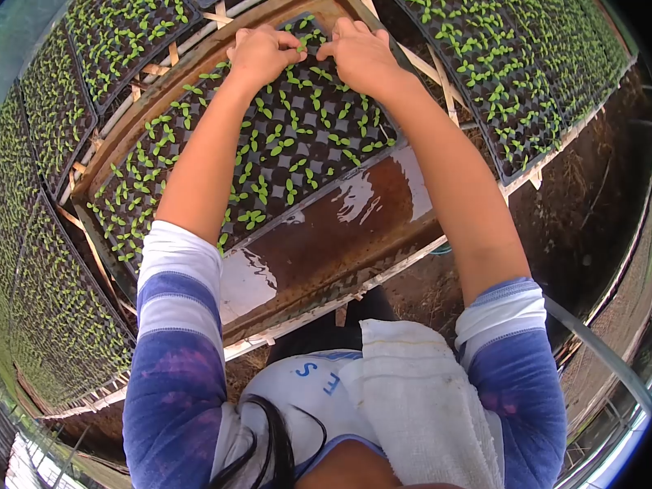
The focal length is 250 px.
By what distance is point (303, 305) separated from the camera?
0.447 metres

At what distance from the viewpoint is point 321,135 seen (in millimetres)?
366

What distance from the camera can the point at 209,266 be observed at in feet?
0.838

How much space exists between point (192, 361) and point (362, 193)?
0.366 meters

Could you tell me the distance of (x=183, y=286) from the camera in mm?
207

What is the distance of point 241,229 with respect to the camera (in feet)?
1.352

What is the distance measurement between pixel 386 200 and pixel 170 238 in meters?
0.350

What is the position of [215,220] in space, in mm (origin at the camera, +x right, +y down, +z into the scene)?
(-128, -28, 272)

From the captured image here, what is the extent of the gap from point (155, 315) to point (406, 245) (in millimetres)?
386

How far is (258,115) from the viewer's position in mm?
352

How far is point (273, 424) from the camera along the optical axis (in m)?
0.154

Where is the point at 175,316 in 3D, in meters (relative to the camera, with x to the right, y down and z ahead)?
(-0.128, 0.063, 0.181)

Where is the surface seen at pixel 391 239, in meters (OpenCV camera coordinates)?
(0.120, -0.009, 0.455)

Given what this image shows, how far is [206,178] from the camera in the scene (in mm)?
240

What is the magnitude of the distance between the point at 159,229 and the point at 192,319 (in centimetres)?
10.8

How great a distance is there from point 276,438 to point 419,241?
0.362 m

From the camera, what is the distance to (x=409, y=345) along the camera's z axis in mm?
228

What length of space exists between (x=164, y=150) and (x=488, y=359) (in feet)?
1.775
